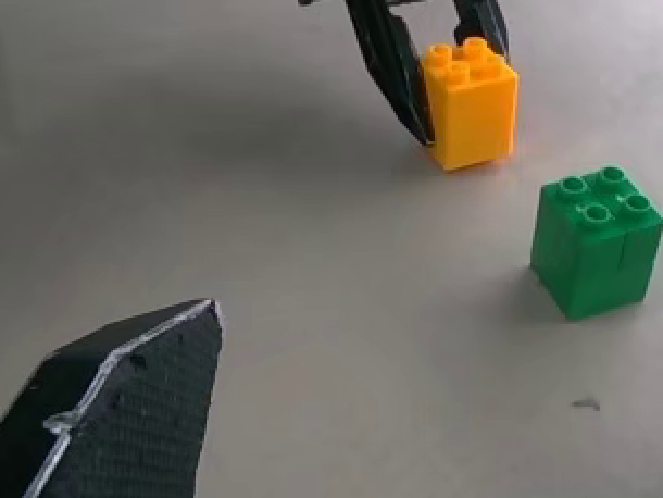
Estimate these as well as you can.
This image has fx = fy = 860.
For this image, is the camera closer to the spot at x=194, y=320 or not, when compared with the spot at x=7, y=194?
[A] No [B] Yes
B
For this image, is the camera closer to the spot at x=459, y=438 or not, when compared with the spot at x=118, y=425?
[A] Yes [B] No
B
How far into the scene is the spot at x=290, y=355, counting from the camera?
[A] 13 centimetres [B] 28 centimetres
B
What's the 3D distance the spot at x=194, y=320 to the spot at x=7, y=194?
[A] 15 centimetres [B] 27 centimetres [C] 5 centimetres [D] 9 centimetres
B
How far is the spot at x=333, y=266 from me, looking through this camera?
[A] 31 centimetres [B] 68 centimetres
A
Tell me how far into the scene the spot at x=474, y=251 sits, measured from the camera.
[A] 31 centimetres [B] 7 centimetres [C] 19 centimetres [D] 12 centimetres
A
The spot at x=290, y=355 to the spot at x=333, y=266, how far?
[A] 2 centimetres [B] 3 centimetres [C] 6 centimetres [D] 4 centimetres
D
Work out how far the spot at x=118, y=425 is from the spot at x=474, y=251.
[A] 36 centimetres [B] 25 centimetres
B
